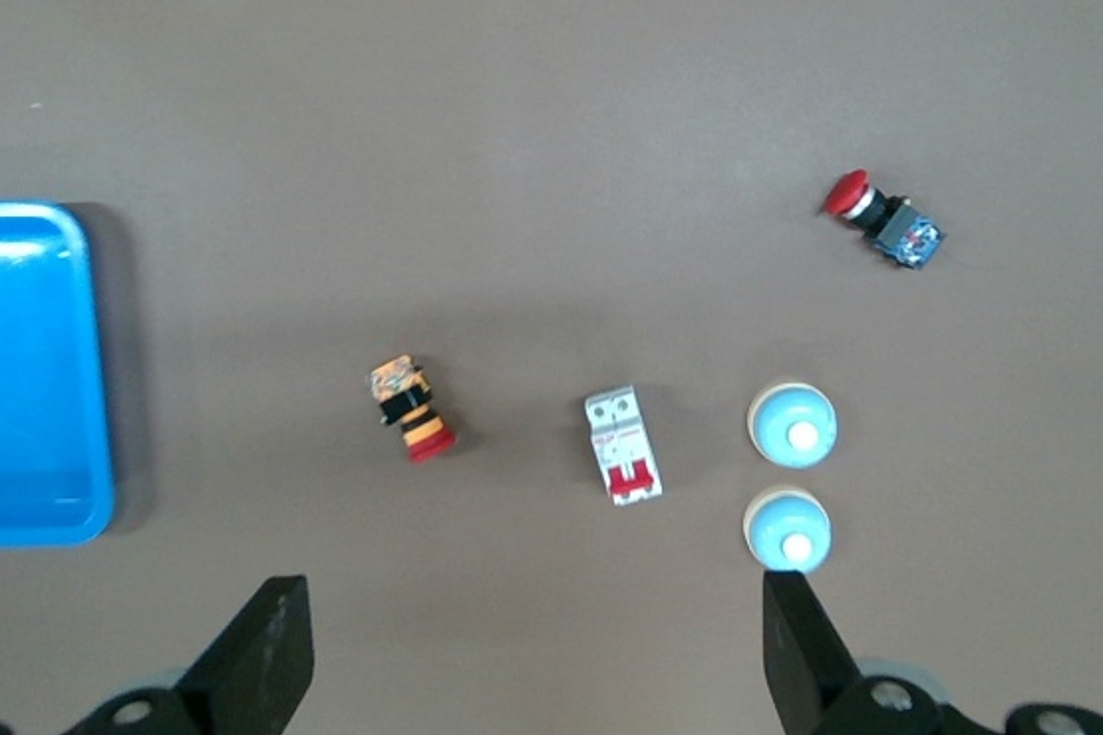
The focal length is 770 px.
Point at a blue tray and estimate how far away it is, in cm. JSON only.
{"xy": [16, 374], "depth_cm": 59.9}
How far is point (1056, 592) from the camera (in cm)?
59.3
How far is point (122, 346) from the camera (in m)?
0.59
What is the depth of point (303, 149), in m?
0.57
